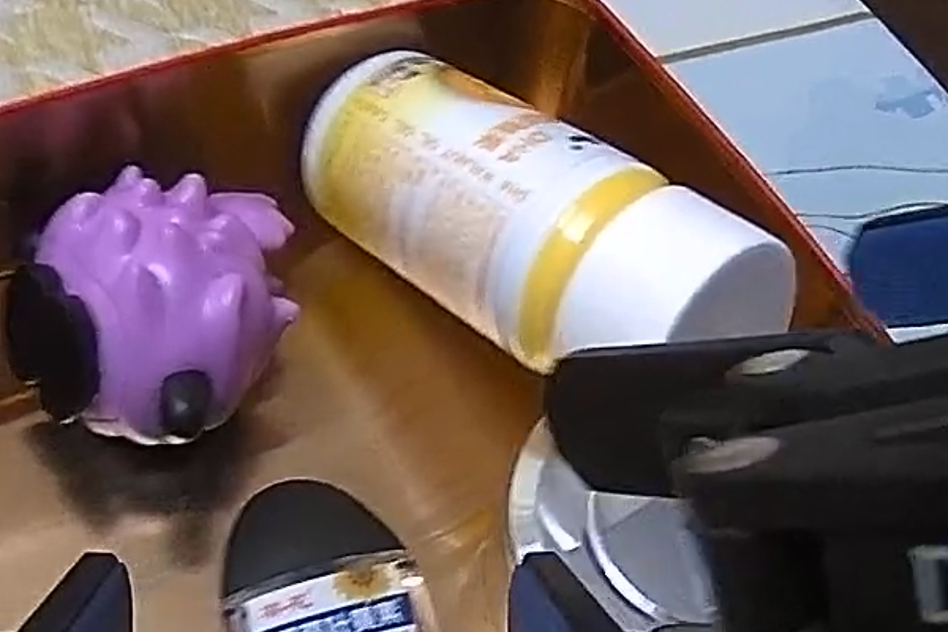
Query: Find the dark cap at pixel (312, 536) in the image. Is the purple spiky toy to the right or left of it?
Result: left
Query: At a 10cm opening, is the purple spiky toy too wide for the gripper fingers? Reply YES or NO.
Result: NO
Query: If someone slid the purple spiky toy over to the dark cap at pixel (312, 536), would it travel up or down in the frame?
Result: down
